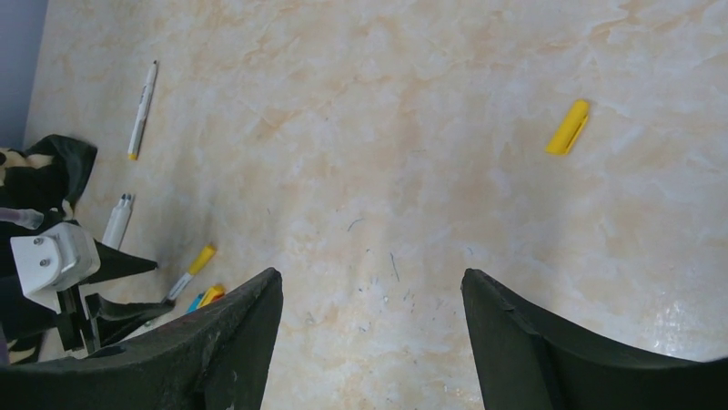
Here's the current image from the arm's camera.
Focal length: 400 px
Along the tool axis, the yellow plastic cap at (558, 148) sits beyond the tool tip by 5.4 in.
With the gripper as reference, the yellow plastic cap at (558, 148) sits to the right.
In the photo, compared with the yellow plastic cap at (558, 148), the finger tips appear lower.
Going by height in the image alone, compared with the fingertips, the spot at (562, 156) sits higher.
